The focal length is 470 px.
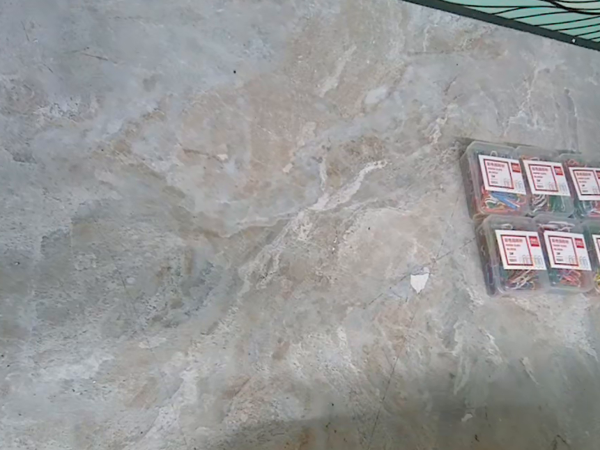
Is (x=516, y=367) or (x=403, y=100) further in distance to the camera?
(x=403, y=100)

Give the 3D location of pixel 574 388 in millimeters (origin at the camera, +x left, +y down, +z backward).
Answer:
(-240, 133, -377)

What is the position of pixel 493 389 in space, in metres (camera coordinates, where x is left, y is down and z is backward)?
(-0.159, 0.126, -0.358)

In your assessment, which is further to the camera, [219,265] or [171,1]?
[171,1]

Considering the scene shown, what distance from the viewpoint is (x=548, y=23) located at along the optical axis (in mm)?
626

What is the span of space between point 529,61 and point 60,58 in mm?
476

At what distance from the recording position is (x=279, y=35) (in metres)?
0.468

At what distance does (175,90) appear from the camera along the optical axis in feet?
1.342

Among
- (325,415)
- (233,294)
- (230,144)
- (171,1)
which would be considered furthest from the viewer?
(171,1)

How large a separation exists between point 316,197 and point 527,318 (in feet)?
0.693

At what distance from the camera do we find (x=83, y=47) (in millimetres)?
405

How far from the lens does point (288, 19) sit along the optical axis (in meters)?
0.479

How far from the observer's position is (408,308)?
372mm

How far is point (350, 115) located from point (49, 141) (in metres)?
0.243

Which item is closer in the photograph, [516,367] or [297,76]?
[516,367]

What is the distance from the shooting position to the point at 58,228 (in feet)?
1.097

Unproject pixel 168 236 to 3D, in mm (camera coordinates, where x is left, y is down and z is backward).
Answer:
(94, 11, -351)

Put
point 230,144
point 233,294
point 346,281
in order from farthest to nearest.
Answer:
1. point 230,144
2. point 346,281
3. point 233,294

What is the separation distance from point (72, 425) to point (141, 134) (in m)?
0.206

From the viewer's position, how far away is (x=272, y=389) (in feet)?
1.044

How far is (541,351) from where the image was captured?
38.5 cm

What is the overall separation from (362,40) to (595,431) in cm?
40.3

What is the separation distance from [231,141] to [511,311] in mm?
275
